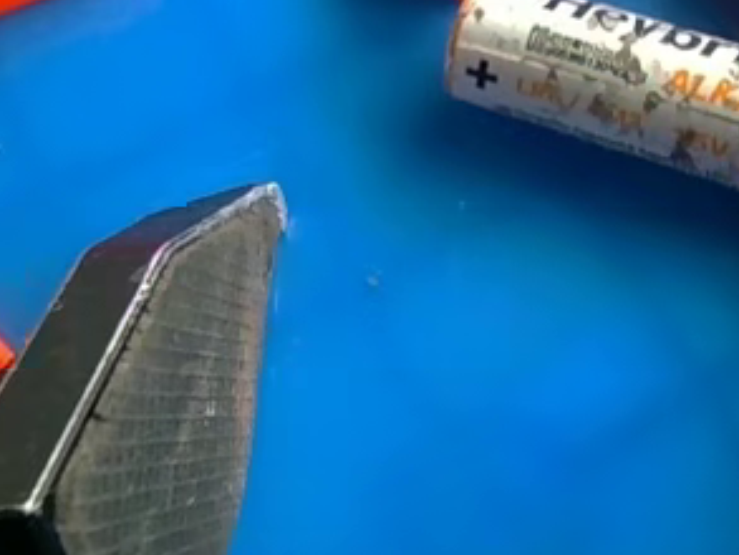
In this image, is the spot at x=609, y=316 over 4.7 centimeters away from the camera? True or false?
true

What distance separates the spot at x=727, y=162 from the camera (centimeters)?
8.7 centimeters

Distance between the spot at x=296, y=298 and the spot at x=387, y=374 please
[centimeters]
1.2 centimeters

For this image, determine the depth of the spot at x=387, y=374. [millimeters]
96 millimeters

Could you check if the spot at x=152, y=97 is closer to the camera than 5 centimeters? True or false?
false

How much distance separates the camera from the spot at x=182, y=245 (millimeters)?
78 millimeters

